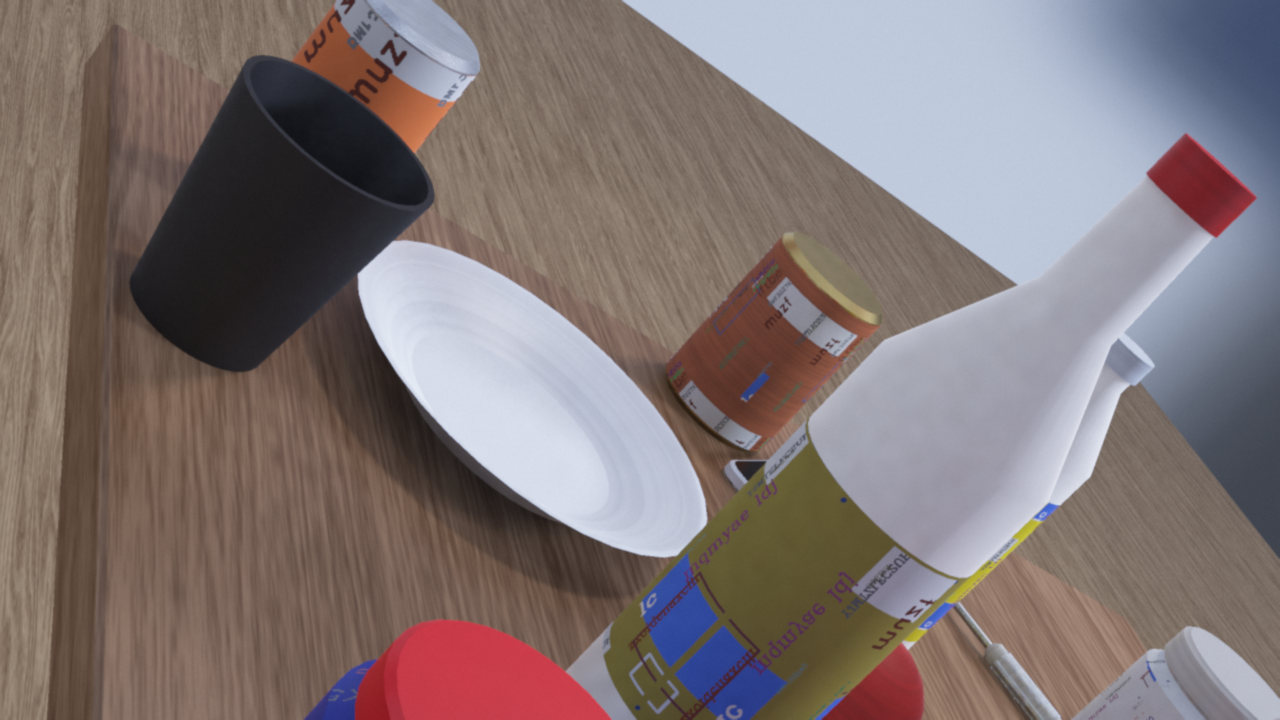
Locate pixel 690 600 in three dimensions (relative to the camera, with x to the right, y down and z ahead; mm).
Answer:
(17, 81, 587)

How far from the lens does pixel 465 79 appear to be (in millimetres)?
744

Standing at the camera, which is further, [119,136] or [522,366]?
[522,366]

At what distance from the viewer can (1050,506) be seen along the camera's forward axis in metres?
0.861

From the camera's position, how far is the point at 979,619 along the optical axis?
104.7cm

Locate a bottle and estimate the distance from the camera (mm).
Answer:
(900, 479), 550 mm

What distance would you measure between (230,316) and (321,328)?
0.102 meters

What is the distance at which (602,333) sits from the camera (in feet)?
3.205

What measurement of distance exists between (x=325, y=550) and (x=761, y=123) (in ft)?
16.285

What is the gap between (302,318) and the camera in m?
0.664

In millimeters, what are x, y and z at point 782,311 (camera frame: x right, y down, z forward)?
(77, -26, 942)

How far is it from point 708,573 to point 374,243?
17.7 centimetres

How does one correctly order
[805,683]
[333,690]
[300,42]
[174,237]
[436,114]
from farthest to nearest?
[300,42] → [436,114] → [174,237] → [805,683] → [333,690]

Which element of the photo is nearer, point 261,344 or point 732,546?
point 732,546

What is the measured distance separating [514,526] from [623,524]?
69 mm

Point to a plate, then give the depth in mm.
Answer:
(530, 400), 829 mm

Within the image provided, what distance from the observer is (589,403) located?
33.83 inches

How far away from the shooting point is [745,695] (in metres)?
0.580

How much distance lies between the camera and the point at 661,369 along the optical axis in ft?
3.274
